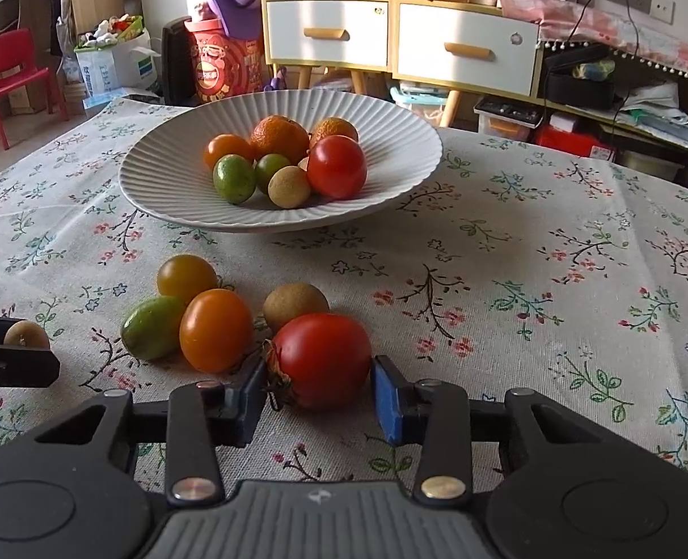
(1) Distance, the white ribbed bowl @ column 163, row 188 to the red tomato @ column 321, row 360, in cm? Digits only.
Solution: 17.0
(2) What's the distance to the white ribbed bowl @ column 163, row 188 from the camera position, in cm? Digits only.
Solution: 23.8
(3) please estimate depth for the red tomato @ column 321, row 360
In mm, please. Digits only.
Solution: 131
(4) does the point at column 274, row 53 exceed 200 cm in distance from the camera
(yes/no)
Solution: no
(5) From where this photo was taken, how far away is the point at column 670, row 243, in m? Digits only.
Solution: 0.243
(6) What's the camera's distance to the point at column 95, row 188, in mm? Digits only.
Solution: 300
